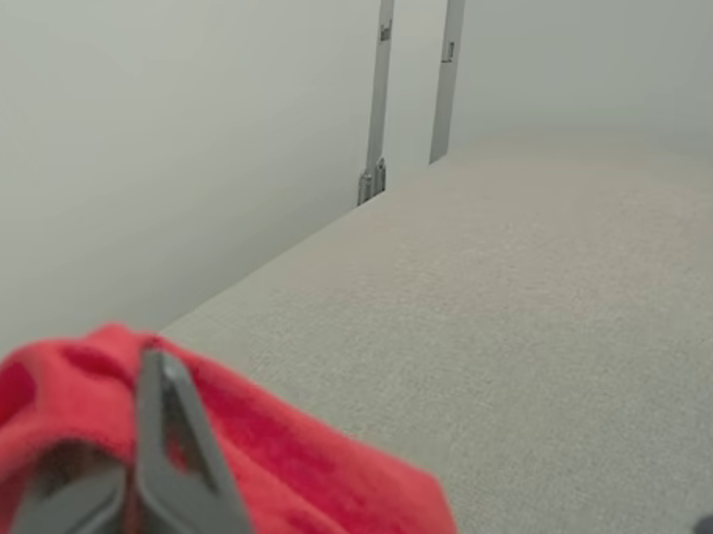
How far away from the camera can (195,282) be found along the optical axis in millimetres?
1160

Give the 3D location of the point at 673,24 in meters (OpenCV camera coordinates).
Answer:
(0.456, -0.359, 1.315)

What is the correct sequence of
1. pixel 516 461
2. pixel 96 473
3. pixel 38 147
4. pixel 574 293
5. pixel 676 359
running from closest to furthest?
pixel 96 473 → pixel 516 461 → pixel 676 359 → pixel 574 293 → pixel 38 147

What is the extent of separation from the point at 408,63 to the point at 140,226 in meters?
0.757

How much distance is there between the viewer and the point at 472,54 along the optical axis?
151.5 cm

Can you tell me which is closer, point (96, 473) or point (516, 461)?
point (96, 473)

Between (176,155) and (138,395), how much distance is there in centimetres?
99.9

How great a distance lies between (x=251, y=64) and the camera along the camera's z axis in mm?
1162

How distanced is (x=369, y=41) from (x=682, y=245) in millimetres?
809

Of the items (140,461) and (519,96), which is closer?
(140,461)

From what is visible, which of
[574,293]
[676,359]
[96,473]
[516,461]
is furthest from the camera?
[574,293]

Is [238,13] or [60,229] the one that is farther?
[238,13]

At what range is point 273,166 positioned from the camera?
128.8 centimetres

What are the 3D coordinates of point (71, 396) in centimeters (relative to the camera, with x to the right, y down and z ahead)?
(-3.1, 1.4, 8.0)

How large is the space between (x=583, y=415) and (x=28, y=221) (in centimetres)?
59.7

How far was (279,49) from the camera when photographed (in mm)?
1219

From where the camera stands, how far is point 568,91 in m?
1.437

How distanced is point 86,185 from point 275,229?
491mm

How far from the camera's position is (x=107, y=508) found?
70 millimetres

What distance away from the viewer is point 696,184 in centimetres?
104.1

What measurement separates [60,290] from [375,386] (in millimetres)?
494

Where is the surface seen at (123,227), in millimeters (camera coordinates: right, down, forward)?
(-301, -54, 974)

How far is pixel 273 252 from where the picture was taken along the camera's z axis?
1.364 metres
